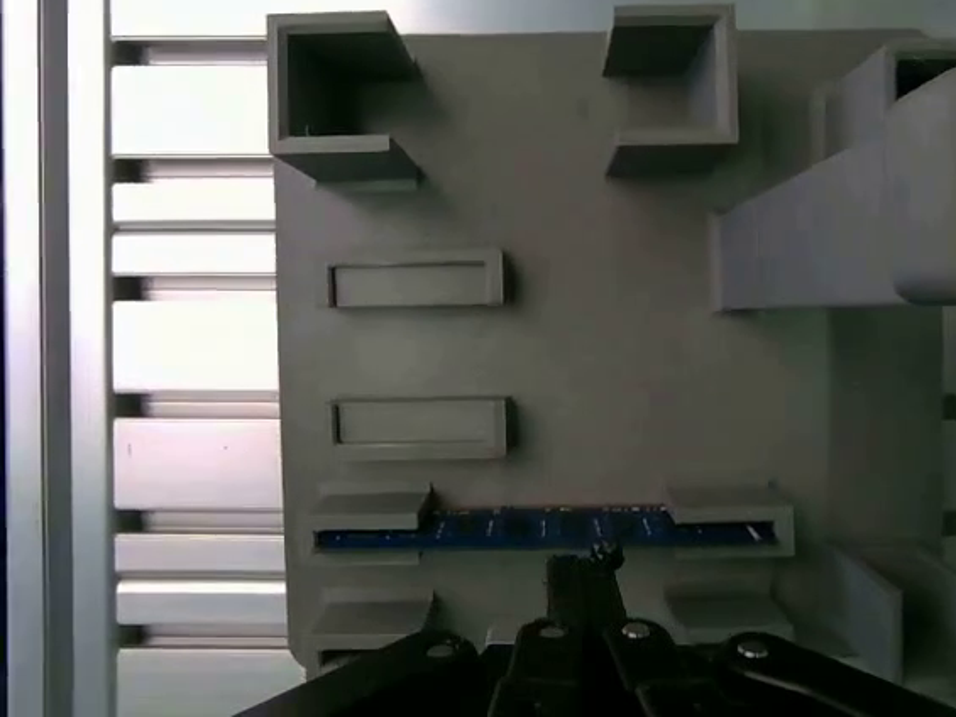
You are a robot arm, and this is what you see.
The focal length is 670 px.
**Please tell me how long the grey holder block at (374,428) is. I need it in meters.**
around 0.054 m

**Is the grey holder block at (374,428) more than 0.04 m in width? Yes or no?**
no

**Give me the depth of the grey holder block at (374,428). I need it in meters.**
around 0.210 m

